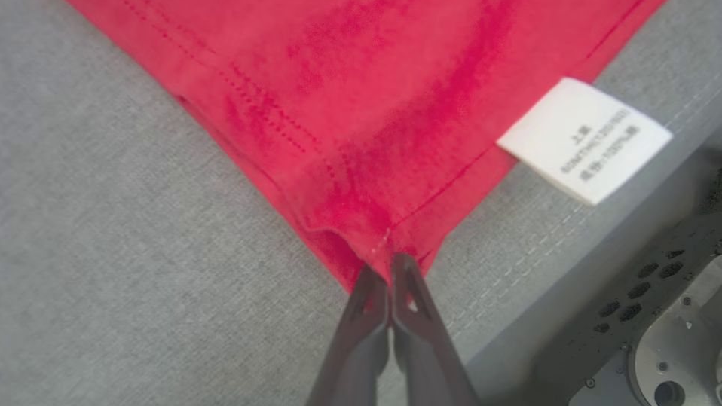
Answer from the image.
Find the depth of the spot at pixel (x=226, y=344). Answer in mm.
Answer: Around 122mm.
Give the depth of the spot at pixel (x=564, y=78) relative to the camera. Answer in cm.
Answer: Around 12.6cm.
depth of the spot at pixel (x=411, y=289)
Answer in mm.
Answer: Around 87mm.
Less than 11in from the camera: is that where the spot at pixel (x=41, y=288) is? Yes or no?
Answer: Yes.
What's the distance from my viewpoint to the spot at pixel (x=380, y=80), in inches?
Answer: Around 4.9in.
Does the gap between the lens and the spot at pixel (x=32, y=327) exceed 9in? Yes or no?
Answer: No.
